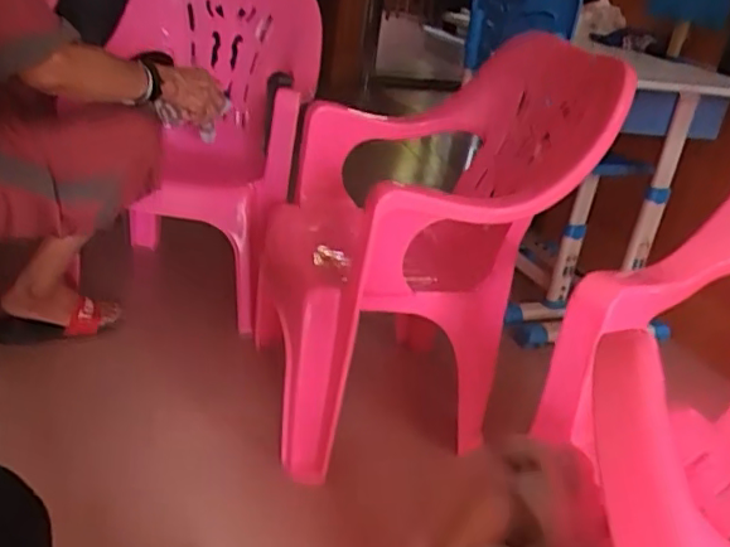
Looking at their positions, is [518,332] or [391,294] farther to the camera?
[518,332]

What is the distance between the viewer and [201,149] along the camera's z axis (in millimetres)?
1666

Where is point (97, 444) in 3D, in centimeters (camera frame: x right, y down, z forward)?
(-48.4, 31.0, 130.6)

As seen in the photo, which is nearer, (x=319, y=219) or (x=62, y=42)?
(x=62, y=42)

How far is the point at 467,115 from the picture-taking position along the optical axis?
134.3 centimetres

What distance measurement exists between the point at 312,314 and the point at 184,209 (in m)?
0.463

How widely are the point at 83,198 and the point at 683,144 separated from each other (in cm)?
123.9

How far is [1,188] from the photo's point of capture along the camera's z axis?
120.4 centimetres

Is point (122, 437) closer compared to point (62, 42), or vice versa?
point (62, 42)

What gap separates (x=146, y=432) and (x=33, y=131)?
1.846 ft

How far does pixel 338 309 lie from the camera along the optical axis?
1097mm

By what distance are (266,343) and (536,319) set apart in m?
0.641

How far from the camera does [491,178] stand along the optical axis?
1.365 metres

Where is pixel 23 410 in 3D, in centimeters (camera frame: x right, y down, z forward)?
(-62.9, 25.2, 132.7)

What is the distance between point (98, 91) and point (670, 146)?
1130 mm

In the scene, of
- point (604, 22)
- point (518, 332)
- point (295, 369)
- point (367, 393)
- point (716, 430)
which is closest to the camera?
point (716, 430)

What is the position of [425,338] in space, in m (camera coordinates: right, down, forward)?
(0.127, 0.137, 1.516)

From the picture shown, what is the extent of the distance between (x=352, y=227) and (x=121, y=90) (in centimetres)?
46.5

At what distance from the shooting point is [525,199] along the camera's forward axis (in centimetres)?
101.0

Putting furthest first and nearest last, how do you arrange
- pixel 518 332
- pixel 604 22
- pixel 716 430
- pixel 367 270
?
pixel 604 22 → pixel 518 332 → pixel 367 270 → pixel 716 430

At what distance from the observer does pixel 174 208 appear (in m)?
1.439

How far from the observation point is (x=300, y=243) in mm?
1310

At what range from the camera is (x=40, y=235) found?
51.75 inches
